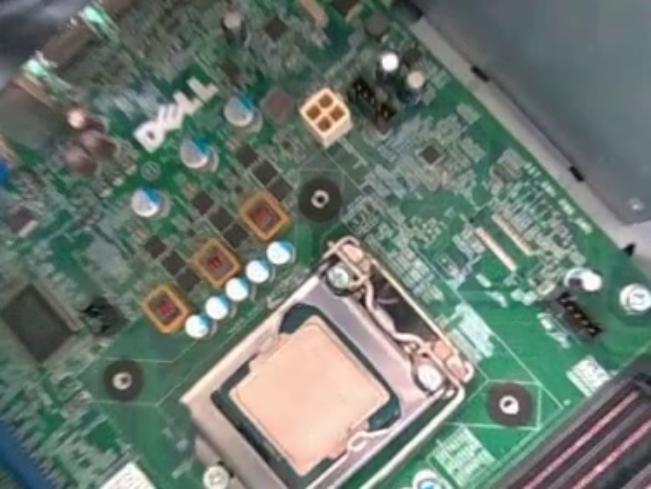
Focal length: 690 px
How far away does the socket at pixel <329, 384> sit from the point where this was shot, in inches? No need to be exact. around 7 inches
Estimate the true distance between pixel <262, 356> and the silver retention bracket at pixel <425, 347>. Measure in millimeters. around 43 millimeters
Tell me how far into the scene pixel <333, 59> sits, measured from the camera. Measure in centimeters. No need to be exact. around 19 centimeters
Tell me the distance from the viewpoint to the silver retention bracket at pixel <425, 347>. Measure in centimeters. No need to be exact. around 18 centimeters
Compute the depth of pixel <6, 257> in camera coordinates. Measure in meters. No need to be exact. around 0.19 meters
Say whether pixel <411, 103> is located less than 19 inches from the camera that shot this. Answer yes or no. yes
